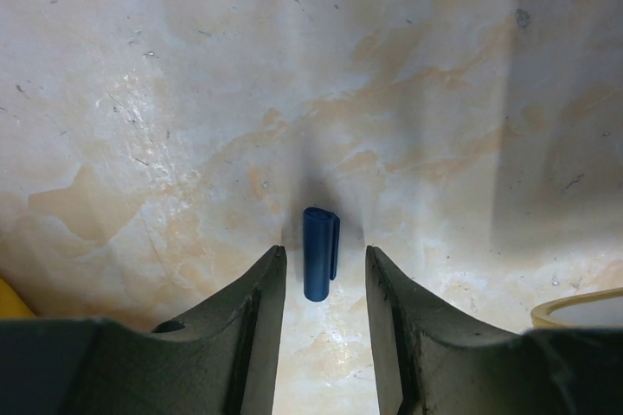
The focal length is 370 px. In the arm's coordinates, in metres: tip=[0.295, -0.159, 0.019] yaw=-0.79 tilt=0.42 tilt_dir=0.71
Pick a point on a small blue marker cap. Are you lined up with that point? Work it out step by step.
Small blue marker cap: at (320, 220)
Where the gripper would land: (325, 253)
Gap right in the picture ≈ -0.001 m
Gap up in the picture ≈ 0.016 m
Picture right, in the arm's axes = (cos(yaw), sin(yaw)) = (cos(-0.79), sin(-0.79)) = (0.704, -0.710)
Picture up, in the arm's axes = (-sin(yaw), cos(yaw)) = (0.710, 0.704)
Move = gap right × picture right + gap up × picture up = -0.001 × (0.704, -0.710) + 0.016 × (0.710, 0.704) = (0.011, 0.012) m
New position = tip + move = (0.295, -0.159) + (0.011, 0.012) = (0.306, -0.147) m
Length of the move = √(0.011² + 0.012²) = 0.016 m
Lined up (within 0.02 m)? 0.016 < 0.02, so yes
